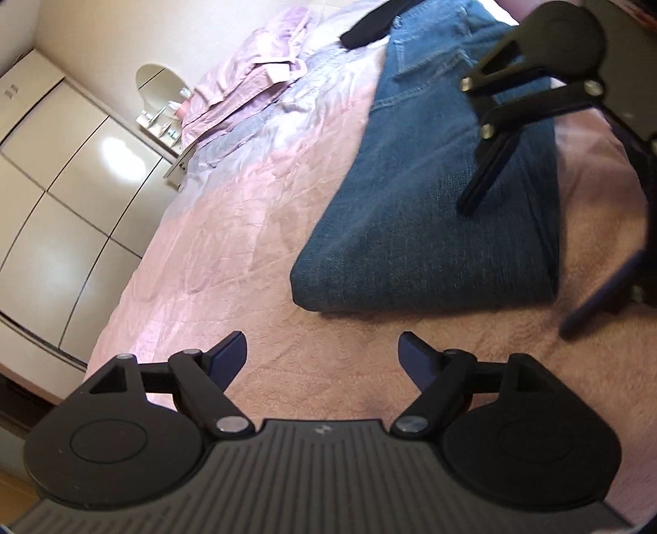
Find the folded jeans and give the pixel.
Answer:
(423, 230)

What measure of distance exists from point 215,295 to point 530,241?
0.458m

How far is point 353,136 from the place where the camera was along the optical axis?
430 mm

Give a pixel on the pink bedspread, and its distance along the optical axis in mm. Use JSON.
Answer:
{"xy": [230, 255], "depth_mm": 537}

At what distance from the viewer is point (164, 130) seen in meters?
2.024

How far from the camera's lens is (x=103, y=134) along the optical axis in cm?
188.2

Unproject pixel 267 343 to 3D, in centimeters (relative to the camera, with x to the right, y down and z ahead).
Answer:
(-6.0, 8.3, 32.3)

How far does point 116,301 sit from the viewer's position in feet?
6.236

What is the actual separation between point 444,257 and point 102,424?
0.199 meters

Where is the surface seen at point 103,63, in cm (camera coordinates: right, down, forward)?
(-168.8, -156.1, 150.7)

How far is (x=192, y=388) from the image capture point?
77mm

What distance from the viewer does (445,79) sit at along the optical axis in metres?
0.316

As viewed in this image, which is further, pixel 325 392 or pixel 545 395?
pixel 325 392

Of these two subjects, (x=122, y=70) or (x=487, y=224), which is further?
(x=122, y=70)

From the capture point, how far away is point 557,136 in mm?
188

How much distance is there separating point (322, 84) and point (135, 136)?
2.167 meters

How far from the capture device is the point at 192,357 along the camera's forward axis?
0.321ft

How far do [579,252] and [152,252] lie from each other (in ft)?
4.146

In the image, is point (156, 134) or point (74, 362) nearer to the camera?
point (74, 362)
